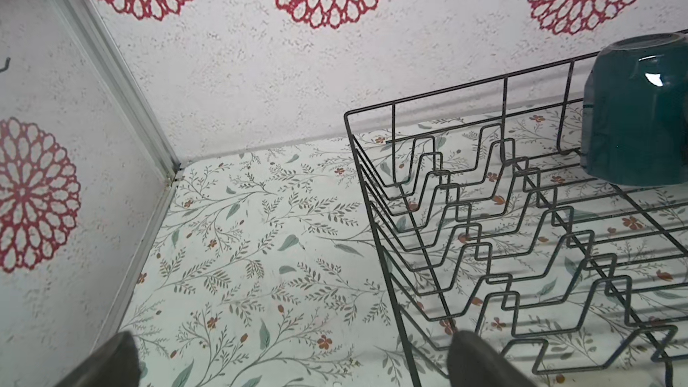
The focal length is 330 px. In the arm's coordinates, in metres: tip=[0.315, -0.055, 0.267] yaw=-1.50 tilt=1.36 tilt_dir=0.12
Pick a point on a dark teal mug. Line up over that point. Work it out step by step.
Dark teal mug: at (636, 125)
Going straight down, the gripper lands: below the image
Error right in the image ≈ 0.272 m
Error up in the image ≈ 0.201 m
Image right, in the arm's axes = (cos(yaw), sin(yaw)) = (cos(-1.50), sin(-1.50)) = (0.071, -0.997)
Image up, in the arm's axes = (-sin(yaw), cos(yaw)) = (0.997, 0.071)
Move = error right * image right + error up * image up = 0.272 * (0.071, -0.997) + 0.201 * (0.997, 0.071) = (0.220, -0.257) m
New position = tip + move = (0.315, -0.055) + (0.220, -0.257) = (0.535, -0.312) m
Distance to move = sqrt(0.220^2 + (-0.257)^2) = 0.338 m
Lined up to begin with (within 0.02 m)? 0.338 >= 0.02, so no
